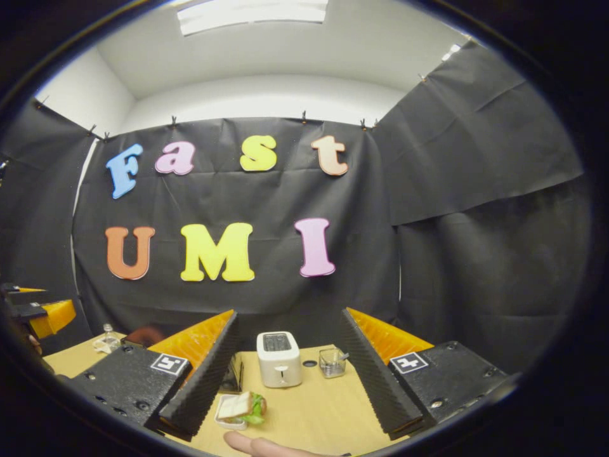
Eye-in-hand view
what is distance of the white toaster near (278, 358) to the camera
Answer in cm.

I'd say 46.4 centimetres.

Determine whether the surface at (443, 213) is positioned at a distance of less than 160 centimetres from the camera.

Yes.

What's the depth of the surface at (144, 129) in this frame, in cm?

Close to 79.9 centimetres.

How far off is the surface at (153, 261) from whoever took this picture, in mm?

About 772 millimetres.

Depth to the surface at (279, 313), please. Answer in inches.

Somewhere near 33.6 inches.

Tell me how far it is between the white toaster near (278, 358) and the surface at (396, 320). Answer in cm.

I get 73.7 centimetres.

